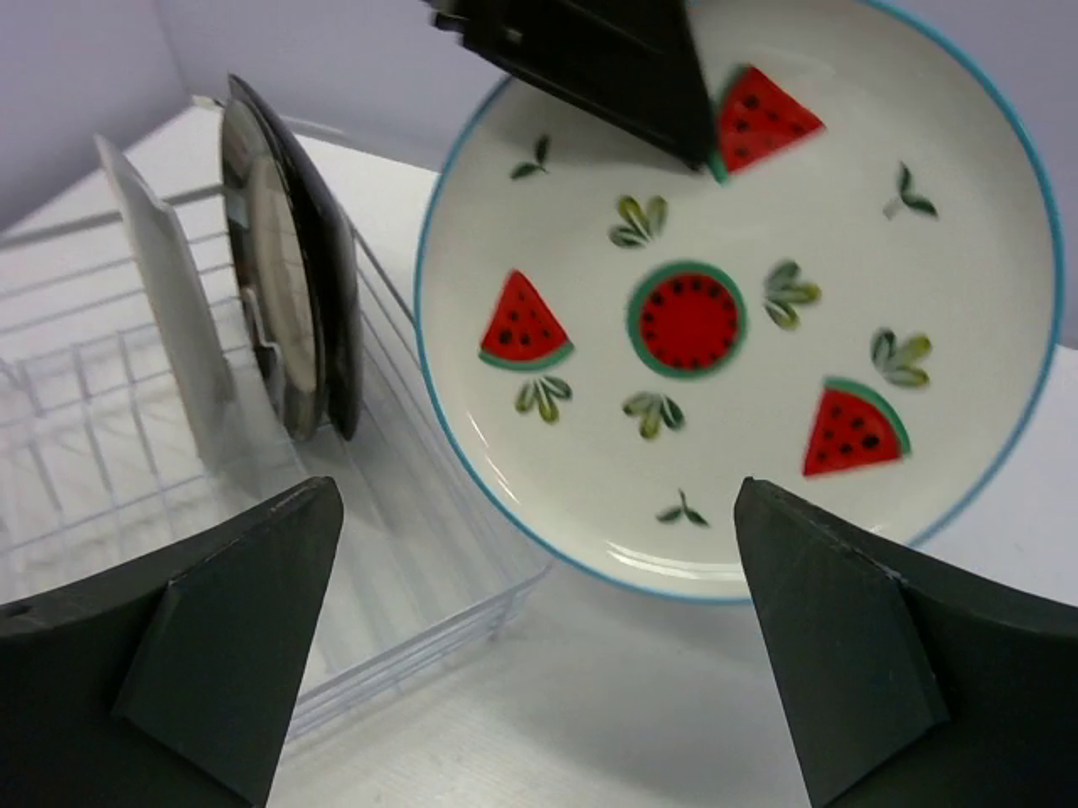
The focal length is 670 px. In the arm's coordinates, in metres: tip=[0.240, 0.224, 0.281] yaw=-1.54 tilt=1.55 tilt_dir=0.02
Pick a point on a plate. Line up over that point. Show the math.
Plate: pixel (817, 315)
Going straight down, the gripper lands at: (520, 763)
Error right in the picture ≈ 0.097 m
Error up in the picture ≈ 0.086 m
Picture right, in the arm's axes = (cos(yaw), sin(yaw)) = (cos(-1.54), sin(-1.54)) = (0.031, -1.000)
Picture up, in the arm's axes = (-sin(yaw), cos(yaw)) = (1.000, 0.031)
Move = error right · picture right + error up · picture up = 0.097 · (0.031, -1.000) + 0.086 · (1.000, 0.031) = (0.089, -0.094) m
Target = tip + move = (0.240, 0.224) + (0.089, -0.094) = (0.329, 0.130) m
Distance to move = √(0.089² + (-0.094)²) = 0.129 m
Already lined up (within 0.02 m)? 0.129 ≥ 0.02, so no
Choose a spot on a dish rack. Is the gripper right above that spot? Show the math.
Dish rack: pixel (106, 480)
Going straight down, the gripper lands at: (520, 763)
Error right in the picture ≈ -0.294 m
Error up in the picture ≈ 0.174 m
Picture right, in the arm's axes = (cos(yaw), sin(yaw)) = (cos(-1.54), sin(-1.54)) = (0.031, -1.000)
Picture up, in the arm's axes = (-sin(yaw), cos(yaw)) = (1.000, 0.031)
Move = error right · picture right + error up · picture up = -0.294 · (0.031, -1.000) + 0.174 · (1.000, 0.031) = (0.165, 0.299) m
Target = tip + move = (0.240, 0.224) + (0.165, 0.299) = (0.405, 0.523) m
Distance to move = √(0.165² + 0.299²) = 0.342 m
Lined up (within 0.02 m)? 0.342 ≥ 0.02, so no
